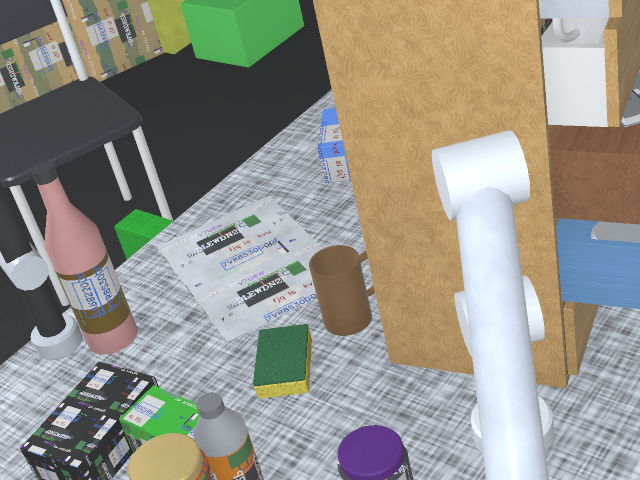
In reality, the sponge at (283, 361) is 0.07 meters wide.
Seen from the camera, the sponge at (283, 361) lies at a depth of 1.38 meters.
